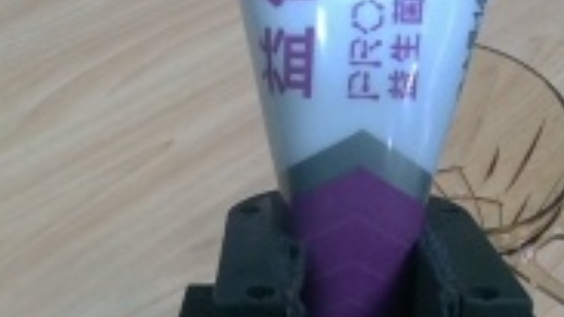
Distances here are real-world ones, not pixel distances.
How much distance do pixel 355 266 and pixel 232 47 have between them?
29.7cm

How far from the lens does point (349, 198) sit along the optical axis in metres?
0.087

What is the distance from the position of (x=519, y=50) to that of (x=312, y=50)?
31.8cm

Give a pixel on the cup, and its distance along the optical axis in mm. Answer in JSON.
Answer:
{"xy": [525, 186], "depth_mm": 242}

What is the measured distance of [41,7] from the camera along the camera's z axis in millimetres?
393

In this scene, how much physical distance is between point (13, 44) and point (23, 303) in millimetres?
160

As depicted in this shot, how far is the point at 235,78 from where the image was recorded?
1.177 feet

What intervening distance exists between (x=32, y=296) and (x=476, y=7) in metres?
0.248

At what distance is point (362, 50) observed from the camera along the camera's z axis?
0.083 metres

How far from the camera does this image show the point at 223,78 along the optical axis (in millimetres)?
359

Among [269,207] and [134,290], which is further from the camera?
[134,290]

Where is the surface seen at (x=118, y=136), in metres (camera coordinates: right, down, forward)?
(-0.081, -0.010, 0.335)

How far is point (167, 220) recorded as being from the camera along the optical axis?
0.305 meters

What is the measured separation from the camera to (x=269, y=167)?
1.061 feet

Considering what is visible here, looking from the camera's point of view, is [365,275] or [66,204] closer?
[365,275]

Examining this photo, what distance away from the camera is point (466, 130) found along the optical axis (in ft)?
0.871

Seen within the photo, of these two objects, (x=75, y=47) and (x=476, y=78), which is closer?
(x=476, y=78)

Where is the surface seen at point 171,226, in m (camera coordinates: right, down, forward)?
(-0.050, 0.031, 0.303)
